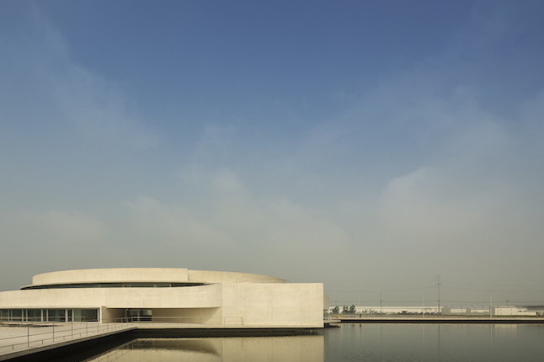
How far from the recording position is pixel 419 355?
3438cm

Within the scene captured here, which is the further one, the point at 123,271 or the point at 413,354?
the point at 123,271

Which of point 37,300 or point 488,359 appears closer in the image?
point 488,359

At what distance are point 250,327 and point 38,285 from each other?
104 ft

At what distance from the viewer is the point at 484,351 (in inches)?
1477

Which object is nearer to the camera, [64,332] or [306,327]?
[64,332]

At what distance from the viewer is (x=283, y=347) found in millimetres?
38441

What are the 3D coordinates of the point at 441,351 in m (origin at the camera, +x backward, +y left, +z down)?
(-37.24, -12.81, 12.97)

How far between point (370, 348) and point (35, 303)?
3898 cm

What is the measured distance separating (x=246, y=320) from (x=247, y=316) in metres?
0.45

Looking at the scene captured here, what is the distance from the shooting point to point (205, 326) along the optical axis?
1953 inches

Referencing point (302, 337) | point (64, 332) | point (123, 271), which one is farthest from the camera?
point (123, 271)

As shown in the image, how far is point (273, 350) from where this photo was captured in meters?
36.1

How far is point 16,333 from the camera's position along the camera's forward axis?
128 feet

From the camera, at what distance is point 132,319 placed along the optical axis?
5675 cm

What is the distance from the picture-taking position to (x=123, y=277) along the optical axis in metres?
57.0

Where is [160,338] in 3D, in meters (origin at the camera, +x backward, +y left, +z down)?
(-46.36, 10.69, 15.19)

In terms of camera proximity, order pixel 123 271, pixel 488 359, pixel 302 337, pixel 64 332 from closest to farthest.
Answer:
pixel 488 359
pixel 64 332
pixel 302 337
pixel 123 271

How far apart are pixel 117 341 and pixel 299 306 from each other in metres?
19.5

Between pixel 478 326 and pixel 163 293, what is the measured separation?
153 feet

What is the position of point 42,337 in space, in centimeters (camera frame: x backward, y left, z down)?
(-3469, 1655, 1132)

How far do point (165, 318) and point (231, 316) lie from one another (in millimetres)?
9167

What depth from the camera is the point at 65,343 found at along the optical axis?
30.1 meters
